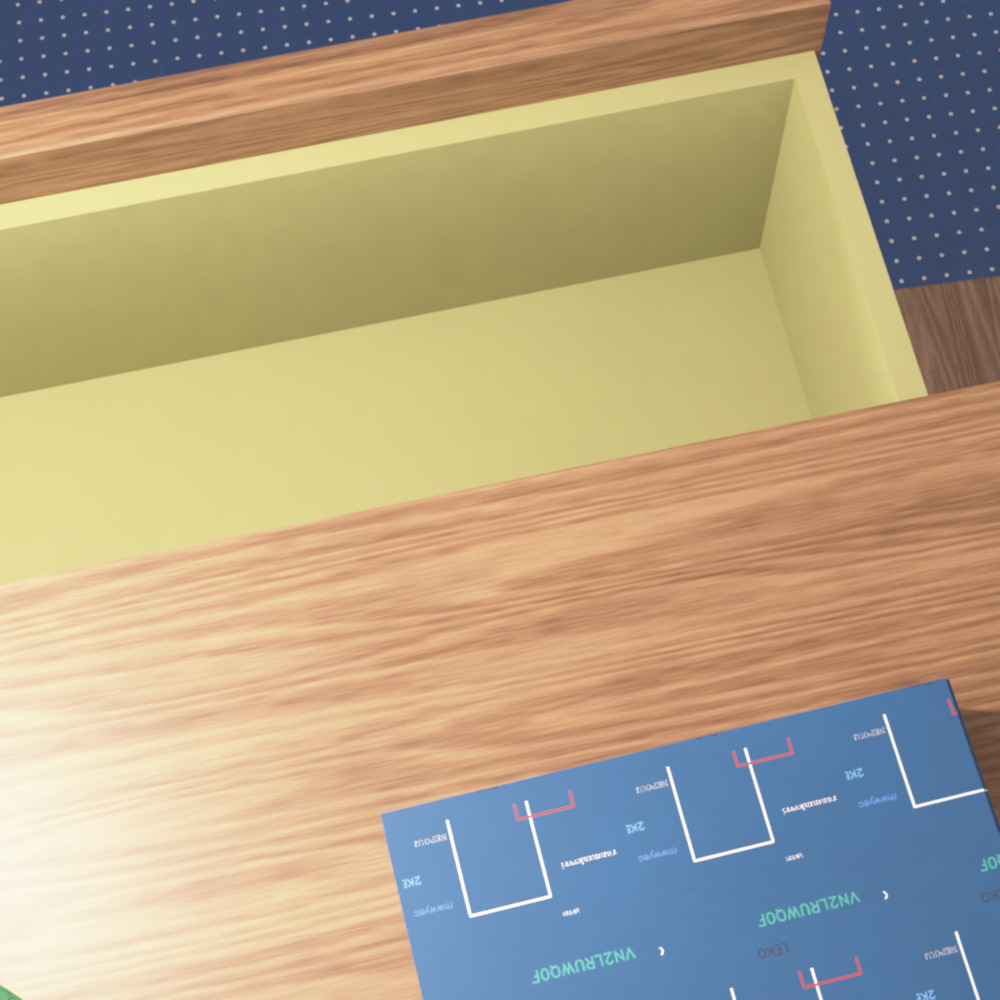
The estimated depth of pixel <742, 297> from the camera is 72 centimetres.
Pixel <996, 350> is more remote from the camera than pixel <841, 746> by 70 centimetres.
The picture puts pixel <745, 291> at a depth of 72 centimetres.
The depth at pixel <161, 351> is 70 centimetres.
The direct distance between pixel <742, 297> and pixel <939, 449> works out to 18 centimetres.
Relative to the camera, pixel <939, 449> sits at a depth of 54 centimetres.
From pixel <815, 405> to pixel <841, 746> it is 22 centimetres.
In this image, the depth of pixel <815, 405> is roughly 69 centimetres.
